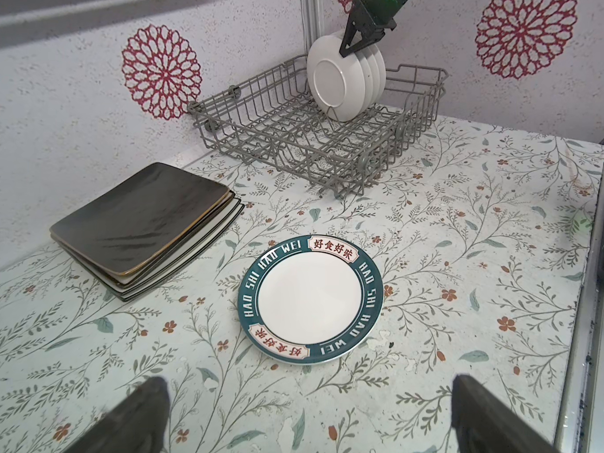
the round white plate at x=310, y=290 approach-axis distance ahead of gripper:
0.25 m
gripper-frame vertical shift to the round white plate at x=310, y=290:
down 0.16 m
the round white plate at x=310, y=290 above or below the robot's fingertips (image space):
above
